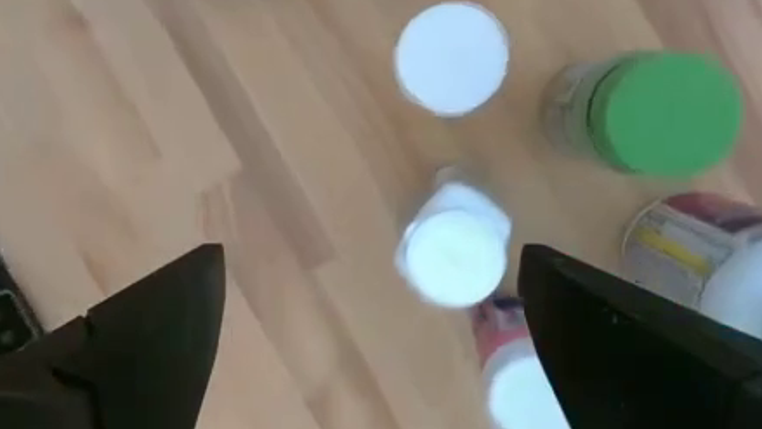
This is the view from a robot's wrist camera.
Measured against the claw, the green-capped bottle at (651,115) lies right.
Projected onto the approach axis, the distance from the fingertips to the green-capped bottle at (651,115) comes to 9.2 cm.
